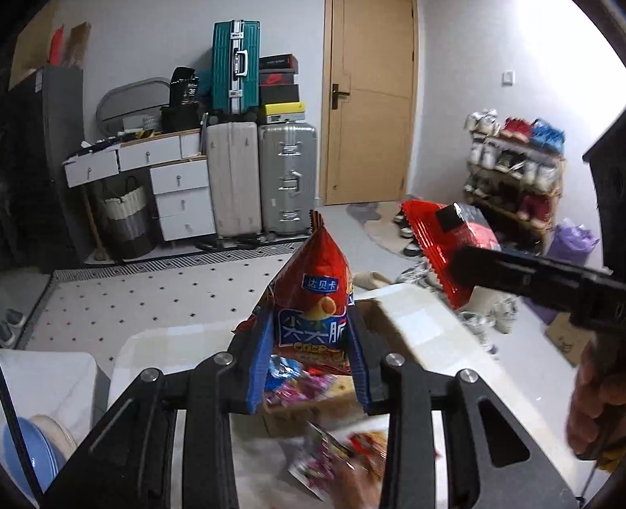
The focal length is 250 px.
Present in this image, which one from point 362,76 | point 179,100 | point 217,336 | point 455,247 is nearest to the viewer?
point 455,247

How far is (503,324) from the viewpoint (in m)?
1.076

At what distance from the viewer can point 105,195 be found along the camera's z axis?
148.2 cm

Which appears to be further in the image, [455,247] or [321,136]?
[321,136]

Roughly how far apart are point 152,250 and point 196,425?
2210 millimetres

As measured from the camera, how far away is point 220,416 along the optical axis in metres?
0.052

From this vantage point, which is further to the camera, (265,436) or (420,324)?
(420,324)

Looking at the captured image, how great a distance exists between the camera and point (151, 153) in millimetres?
1354

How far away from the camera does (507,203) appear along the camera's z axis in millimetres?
1457

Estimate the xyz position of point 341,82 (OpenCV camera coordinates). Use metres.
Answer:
(0.295, -1.729, 2.079)

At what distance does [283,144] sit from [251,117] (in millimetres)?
318

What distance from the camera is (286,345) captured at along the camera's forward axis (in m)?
0.110

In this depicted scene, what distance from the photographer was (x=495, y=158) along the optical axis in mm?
1433

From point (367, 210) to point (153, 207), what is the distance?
2.155 meters

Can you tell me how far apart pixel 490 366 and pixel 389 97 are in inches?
109.51

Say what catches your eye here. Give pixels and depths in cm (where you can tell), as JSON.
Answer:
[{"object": "blue bowl", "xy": [28, 456]}, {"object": "loose packets", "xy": [319, 459]}, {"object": "red snack bag", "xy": [317, 293], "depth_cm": 10.2}]

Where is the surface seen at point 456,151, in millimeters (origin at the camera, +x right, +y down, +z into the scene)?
(1496, -1061, 2124)

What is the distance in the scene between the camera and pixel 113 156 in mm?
1216
